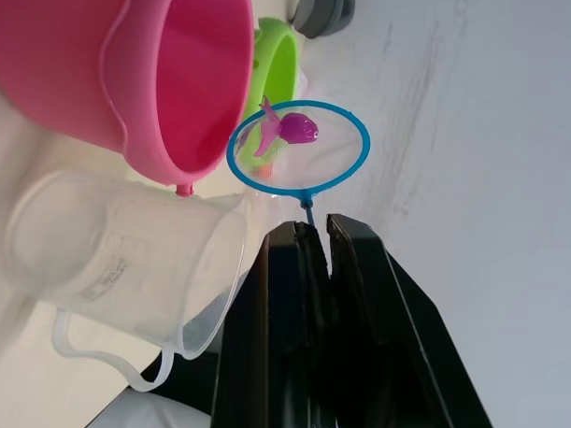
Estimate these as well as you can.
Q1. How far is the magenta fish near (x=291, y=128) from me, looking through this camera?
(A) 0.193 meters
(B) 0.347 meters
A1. A

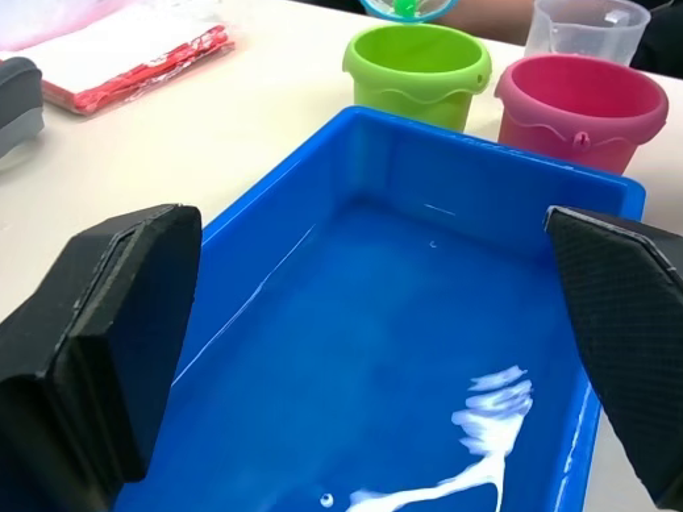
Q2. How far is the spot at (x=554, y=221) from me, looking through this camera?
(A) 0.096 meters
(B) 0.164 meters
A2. A

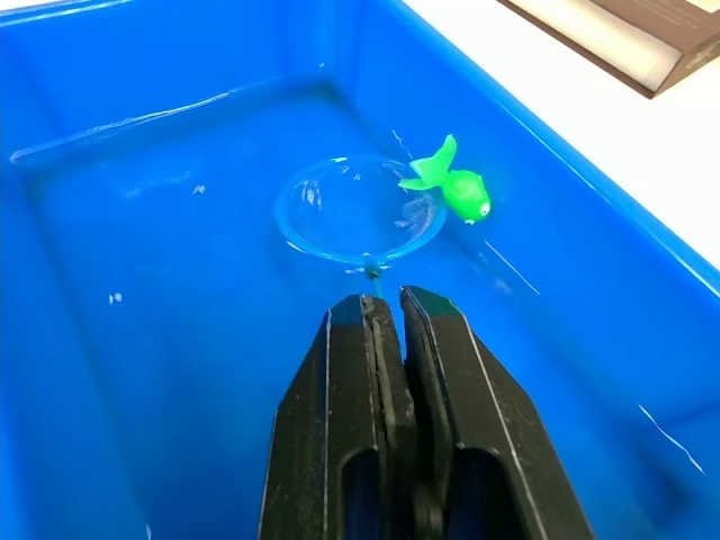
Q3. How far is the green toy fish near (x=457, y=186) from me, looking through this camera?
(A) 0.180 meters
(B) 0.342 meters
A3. A

